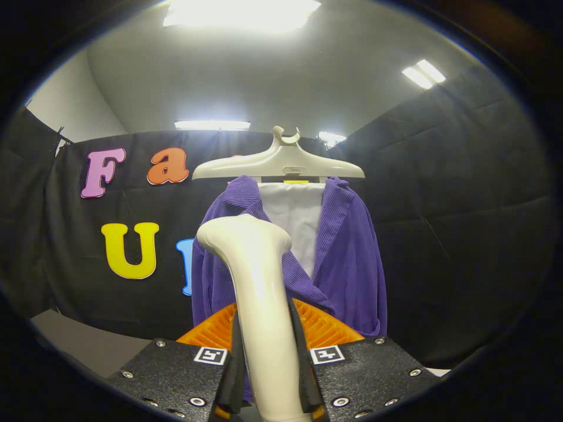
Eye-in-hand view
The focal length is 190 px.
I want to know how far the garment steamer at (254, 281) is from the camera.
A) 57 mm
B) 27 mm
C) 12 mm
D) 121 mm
D
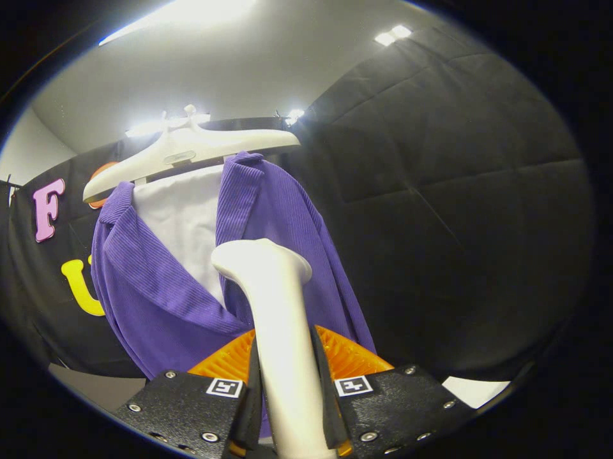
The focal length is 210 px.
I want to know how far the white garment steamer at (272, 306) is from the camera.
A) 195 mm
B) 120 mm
B
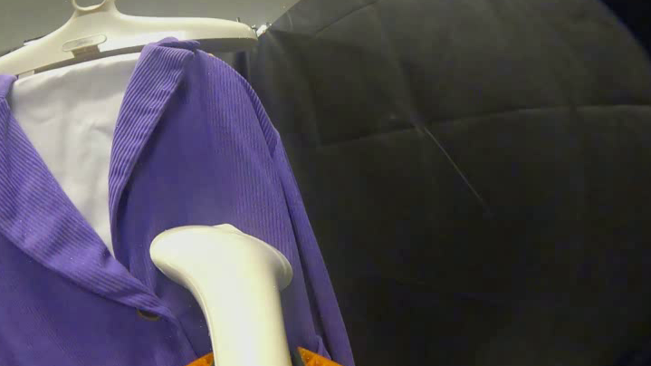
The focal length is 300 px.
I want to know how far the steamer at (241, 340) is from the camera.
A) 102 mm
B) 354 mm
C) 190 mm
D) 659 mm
A
